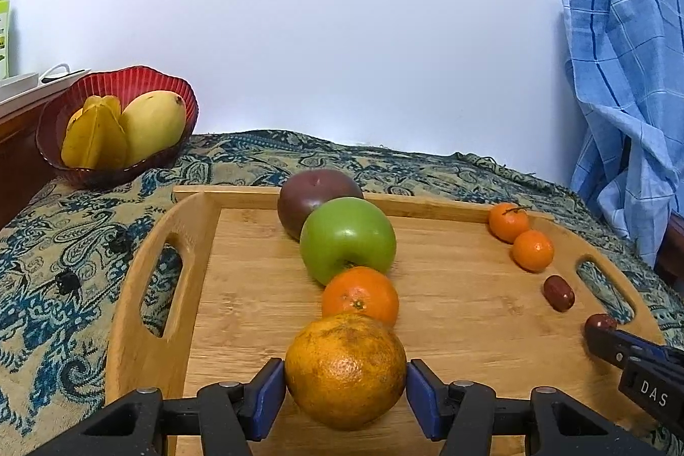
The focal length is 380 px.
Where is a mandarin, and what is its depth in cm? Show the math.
Location: (360, 296)
Edges: (324, 289), (398, 300)
Size in pixels = sqrt((398 - 324)^2 + (300 - 289)^2) = 75 px
Actual size: about 3.9 cm
Distance from the camera = focal length * actual size / size in pixels = 380 * 3.9 / 75 = 19.8 cm
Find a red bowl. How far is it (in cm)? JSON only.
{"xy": [126, 81], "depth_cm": 42.2}
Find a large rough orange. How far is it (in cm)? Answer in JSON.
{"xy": [345, 392], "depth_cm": 13.2}
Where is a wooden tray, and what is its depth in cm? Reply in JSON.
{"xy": [477, 341], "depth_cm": 22.5}
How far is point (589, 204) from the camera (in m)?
0.693
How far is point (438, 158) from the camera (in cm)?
58.1
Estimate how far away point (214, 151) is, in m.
0.434
